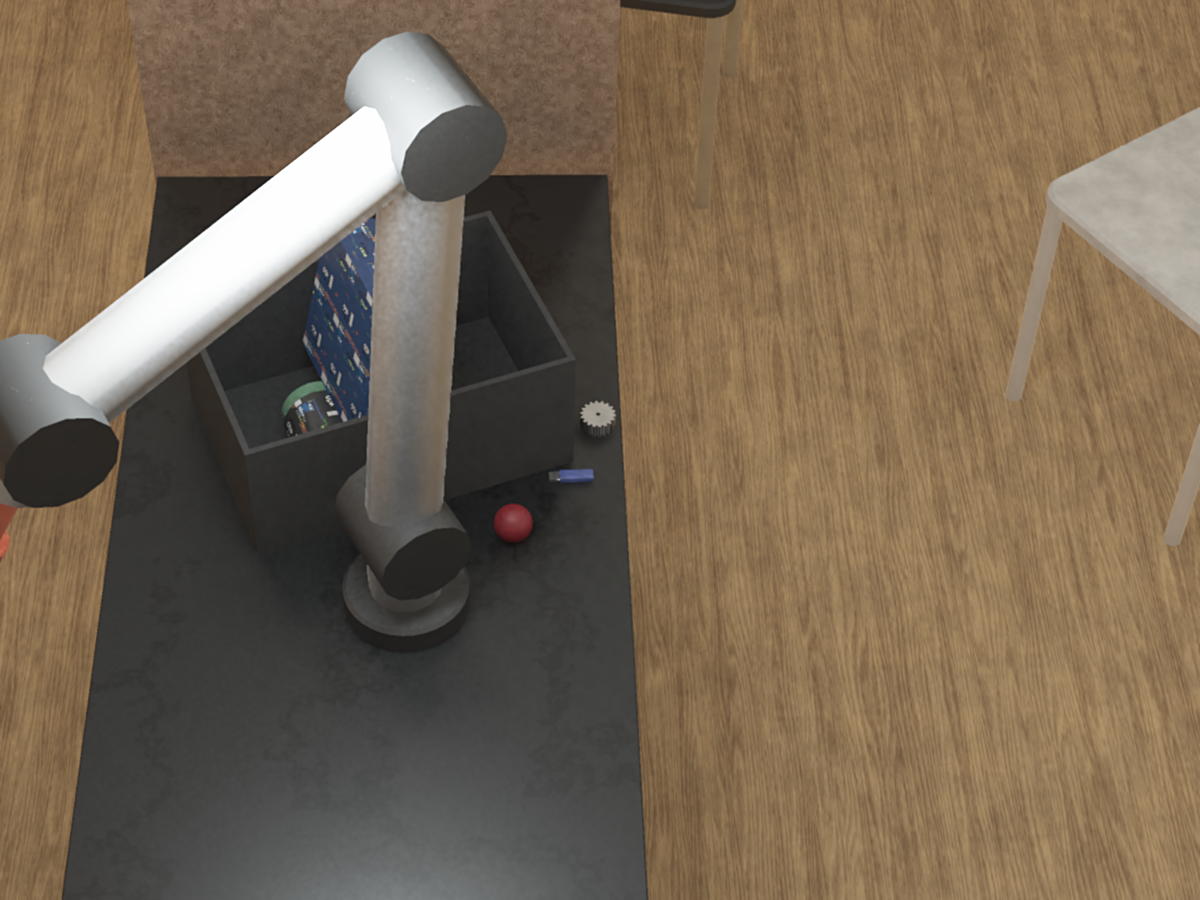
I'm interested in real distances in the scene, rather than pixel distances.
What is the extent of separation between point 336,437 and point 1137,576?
1659 mm

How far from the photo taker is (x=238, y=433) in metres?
2.516

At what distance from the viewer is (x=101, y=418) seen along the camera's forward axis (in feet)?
6.652

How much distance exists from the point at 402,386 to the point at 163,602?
469mm

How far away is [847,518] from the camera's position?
3791 millimetres

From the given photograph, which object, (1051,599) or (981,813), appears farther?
(1051,599)

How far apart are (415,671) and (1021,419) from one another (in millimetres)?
1709

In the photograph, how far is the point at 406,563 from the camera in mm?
2437

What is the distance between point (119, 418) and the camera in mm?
3896

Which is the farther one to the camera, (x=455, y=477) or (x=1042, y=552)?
(x=1042, y=552)

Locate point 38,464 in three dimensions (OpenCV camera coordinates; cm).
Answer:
(-48.0, 1.2, 201.6)

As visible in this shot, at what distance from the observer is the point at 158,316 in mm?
2034

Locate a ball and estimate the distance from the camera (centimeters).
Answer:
(513, 523), 261.5 centimeters

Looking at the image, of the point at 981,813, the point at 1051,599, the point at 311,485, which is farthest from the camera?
the point at 1051,599

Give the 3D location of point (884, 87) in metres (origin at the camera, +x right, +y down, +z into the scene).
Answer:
(0.545, -0.694, 4.511)

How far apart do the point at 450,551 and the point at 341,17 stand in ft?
2.595

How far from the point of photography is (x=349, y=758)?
2.447 metres

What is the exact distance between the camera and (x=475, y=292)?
2.837m
